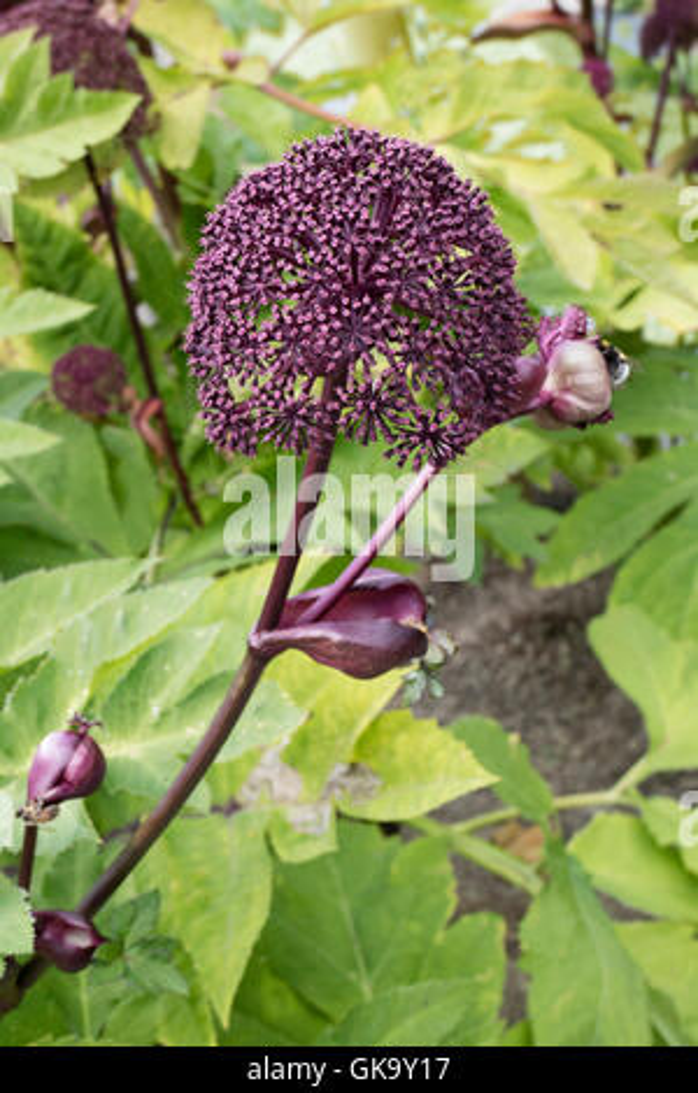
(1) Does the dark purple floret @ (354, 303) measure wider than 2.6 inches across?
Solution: Yes
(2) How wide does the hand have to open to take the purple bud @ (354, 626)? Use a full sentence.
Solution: To fit around the purple bud @ (354, 626), the fingers should spread 1.4 inches.
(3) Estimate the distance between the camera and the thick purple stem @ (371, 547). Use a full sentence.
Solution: From where the picture was taken, the thick purple stem @ (371, 547) is about 27.8 inches away.
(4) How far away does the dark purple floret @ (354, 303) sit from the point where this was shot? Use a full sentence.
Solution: The dark purple floret @ (354, 303) has a depth from the camera of 25.3 inches.
